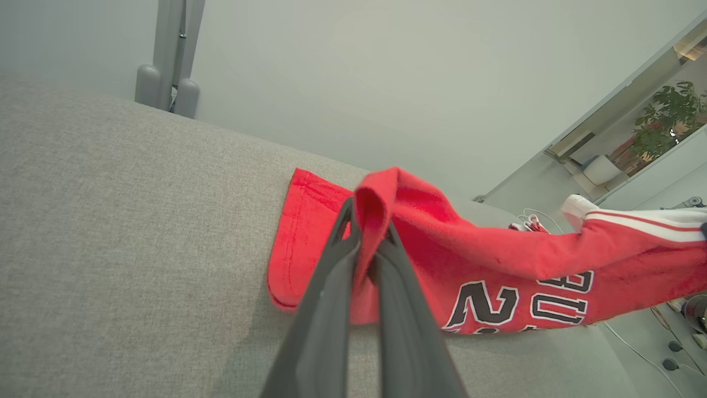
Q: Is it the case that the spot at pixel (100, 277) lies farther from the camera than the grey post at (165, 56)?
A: No.
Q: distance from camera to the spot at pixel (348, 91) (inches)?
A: 23.5 inches.
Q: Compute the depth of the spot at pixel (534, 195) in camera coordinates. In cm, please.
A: 221.6 centimetres.
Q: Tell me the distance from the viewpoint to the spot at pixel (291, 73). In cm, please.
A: 55.0 centimetres.
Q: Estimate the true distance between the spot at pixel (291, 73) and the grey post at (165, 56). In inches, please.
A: 9.0 inches.
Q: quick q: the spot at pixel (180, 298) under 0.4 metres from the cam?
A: Yes.
